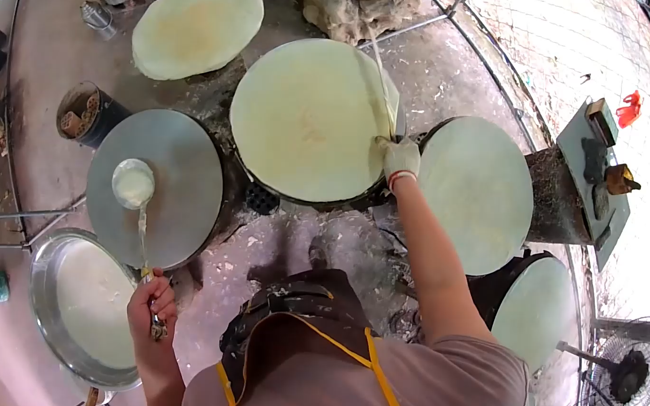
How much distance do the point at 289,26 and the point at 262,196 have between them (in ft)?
4.065

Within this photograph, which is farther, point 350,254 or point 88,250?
point 350,254

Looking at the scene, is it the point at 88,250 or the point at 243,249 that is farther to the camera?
the point at 243,249

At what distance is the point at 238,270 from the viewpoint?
140.6 centimetres

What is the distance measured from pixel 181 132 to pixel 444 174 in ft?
2.039

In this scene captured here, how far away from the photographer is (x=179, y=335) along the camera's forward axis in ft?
4.420

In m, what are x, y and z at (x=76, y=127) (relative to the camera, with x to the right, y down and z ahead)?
(-1.142, -0.335, 0.958)

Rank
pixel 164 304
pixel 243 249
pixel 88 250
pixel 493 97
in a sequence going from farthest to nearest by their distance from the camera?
pixel 493 97
pixel 243 249
pixel 88 250
pixel 164 304

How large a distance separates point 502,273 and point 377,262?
790 mm

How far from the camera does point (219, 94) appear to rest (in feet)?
3.064

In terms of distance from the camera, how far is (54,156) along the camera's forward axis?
1359 mm

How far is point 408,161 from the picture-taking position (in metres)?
0.546

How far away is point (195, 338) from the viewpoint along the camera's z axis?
54.28 inches

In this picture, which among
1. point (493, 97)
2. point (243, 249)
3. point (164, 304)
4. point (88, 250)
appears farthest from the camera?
point (493, 97)

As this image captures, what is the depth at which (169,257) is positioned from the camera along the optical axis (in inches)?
23.43

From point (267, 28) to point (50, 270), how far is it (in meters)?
1.705

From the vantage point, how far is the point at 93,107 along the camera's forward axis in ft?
3.342

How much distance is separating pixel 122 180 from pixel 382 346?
1.724ft

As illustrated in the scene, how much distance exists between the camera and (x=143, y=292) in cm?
32.6

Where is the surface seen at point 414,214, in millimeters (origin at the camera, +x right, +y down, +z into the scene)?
(153, 21, 482)

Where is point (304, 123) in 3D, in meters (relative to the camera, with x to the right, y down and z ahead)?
(-0.043, -0.172, 0.614)

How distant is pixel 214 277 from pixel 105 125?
922mm

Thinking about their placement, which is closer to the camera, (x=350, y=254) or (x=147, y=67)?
(x=147, y=67)
